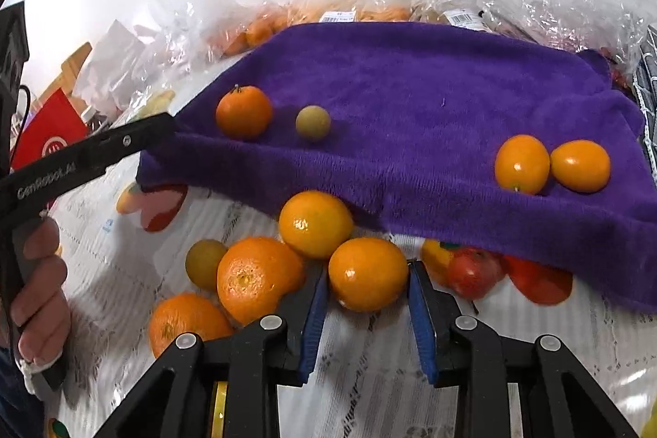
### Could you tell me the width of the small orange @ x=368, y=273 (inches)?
About 1.2 in

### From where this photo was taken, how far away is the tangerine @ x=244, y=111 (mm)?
About 179 mm

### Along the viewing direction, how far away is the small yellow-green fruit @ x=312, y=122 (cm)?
About 17.7 cm

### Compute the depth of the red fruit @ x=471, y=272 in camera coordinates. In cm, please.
About 12.1 cm

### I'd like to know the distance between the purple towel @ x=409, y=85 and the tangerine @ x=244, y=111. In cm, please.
About 13.4 cm

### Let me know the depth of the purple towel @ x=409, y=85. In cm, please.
About 22.7 cm

